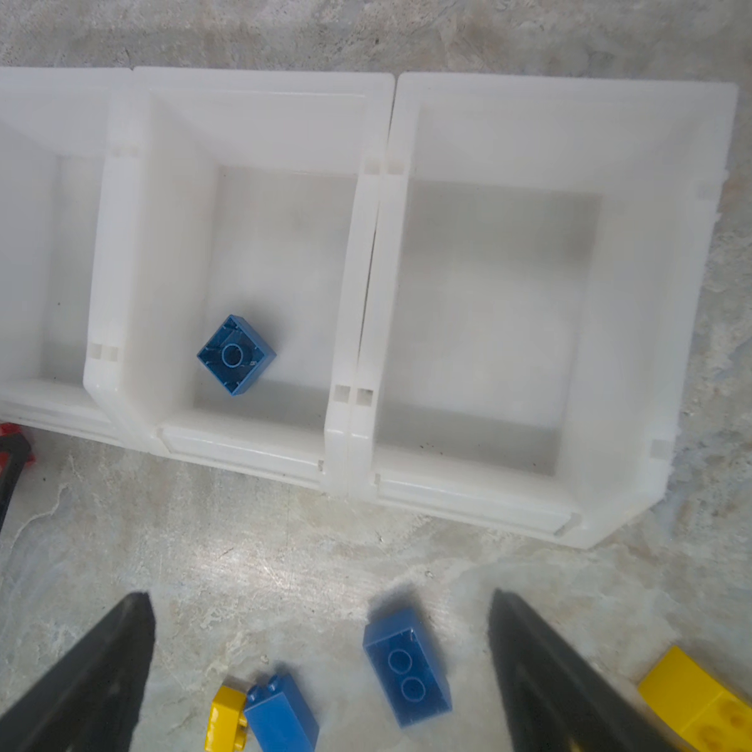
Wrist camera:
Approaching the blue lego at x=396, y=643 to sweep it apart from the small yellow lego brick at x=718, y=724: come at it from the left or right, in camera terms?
right

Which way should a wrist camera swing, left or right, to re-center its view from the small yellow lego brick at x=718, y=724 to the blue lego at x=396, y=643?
left

